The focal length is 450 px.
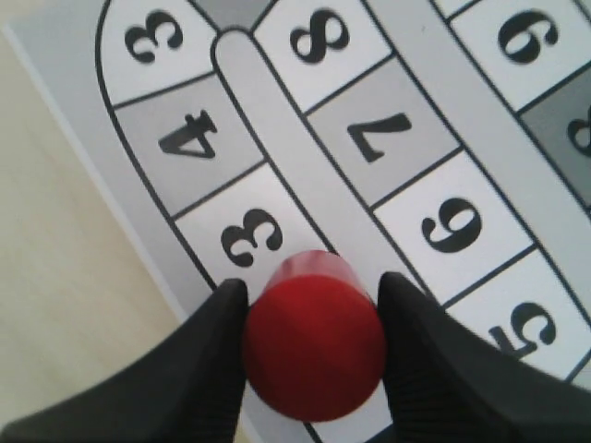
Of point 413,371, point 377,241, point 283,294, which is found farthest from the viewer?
point 377,241

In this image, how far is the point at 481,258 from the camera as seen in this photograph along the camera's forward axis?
181 millimetres

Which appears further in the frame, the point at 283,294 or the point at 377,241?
the point at 377,241

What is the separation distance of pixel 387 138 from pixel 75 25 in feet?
0.45

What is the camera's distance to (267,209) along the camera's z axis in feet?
0.60

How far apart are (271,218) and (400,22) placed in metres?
0.10

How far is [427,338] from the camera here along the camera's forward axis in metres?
0.08

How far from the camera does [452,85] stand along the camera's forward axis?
0.18 meters

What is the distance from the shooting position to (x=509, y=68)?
0.605ft

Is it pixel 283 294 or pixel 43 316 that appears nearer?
pixel 283 294

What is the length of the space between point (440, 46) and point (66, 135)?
15.6 cm

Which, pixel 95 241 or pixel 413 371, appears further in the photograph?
pixel 95 241

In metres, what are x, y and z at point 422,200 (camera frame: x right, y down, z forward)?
(0.051, -0.001, 0.183)

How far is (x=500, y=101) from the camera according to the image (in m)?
0.18

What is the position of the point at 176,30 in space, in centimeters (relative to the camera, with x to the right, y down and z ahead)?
(-4.9, -7.1, 18.9)

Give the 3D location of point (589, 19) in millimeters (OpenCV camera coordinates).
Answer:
(119, -74, 185)

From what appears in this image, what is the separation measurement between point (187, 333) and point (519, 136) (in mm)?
155

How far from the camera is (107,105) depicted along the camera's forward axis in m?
0.19

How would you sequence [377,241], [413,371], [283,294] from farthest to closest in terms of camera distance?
[377,241], [283,294], [413,371]

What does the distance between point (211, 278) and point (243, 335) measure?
0.08 metres

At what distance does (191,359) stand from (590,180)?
0.17m

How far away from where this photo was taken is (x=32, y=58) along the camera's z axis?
18.9cm

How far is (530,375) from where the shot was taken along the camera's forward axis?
0.224 feet
